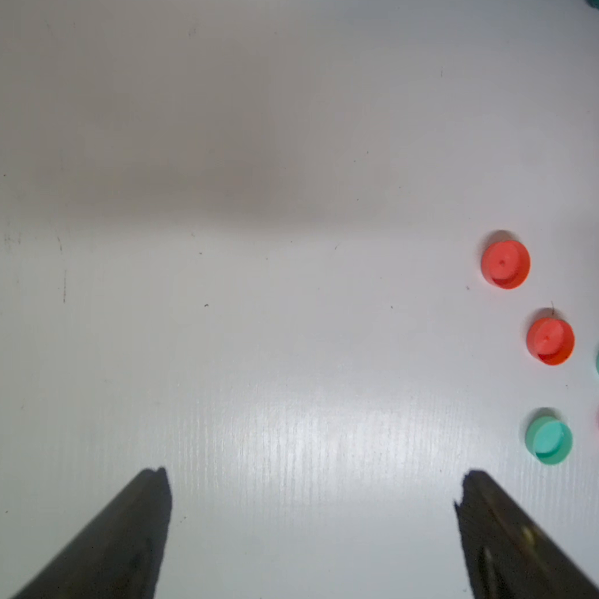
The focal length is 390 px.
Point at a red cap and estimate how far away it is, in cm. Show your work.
Pixel: (506, 260)
Edge pixels: (484, 253), (528, 272)
Span in the image = √((528 − 484)² + (272 − 253)²) = 48 px
Actual span ≈ 2.9 cm
Distance = focal length × actual span ÷ span in the image = 390 × 2.9 ÷ 48 = 23.6 cm
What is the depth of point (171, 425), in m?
0.208
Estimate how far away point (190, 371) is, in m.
0.207
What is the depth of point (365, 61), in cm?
20.7
